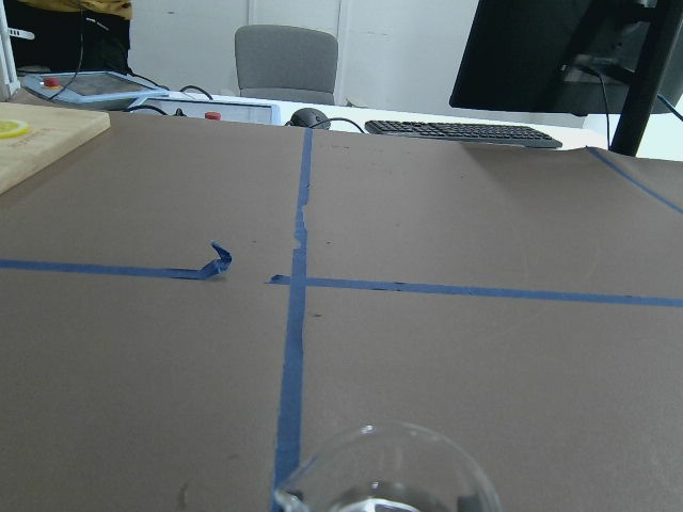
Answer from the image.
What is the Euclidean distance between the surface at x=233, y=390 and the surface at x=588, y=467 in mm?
159 mm

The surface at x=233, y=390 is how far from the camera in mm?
228 mm

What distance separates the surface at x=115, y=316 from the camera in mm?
268 mm

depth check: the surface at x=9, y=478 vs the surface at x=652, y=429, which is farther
The surface at x=652, y=429

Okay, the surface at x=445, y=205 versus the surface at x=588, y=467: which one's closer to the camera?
The surface at x=588, y=467

